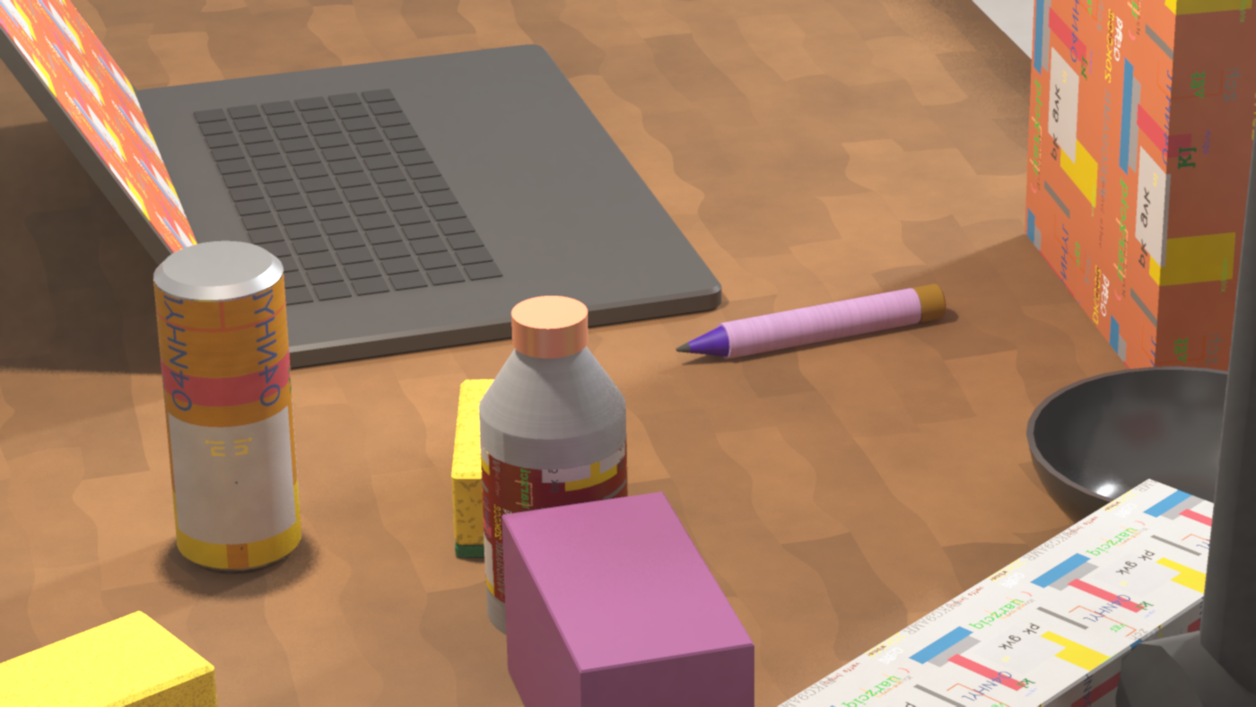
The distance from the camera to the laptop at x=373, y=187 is 5.7 ft.
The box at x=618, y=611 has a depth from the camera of 4.0 ft.
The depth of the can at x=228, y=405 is 4.4 ft.
